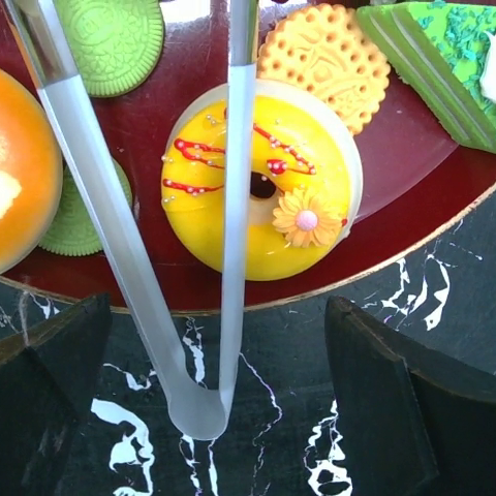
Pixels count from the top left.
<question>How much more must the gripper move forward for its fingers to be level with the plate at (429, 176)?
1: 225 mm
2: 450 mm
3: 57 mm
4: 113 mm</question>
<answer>3</answer>
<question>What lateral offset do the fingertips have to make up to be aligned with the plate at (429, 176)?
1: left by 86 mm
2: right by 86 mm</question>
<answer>2</answer>
